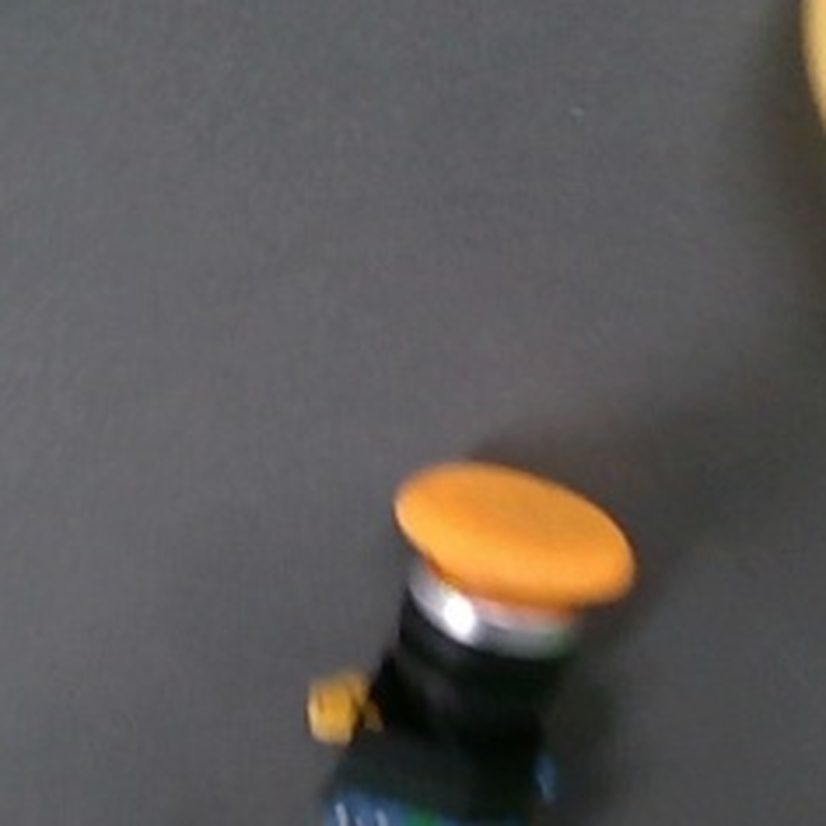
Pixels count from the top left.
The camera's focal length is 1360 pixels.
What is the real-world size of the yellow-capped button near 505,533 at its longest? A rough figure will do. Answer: 0.04 metres or so.
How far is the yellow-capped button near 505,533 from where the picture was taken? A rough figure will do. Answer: About 0.22 metres.
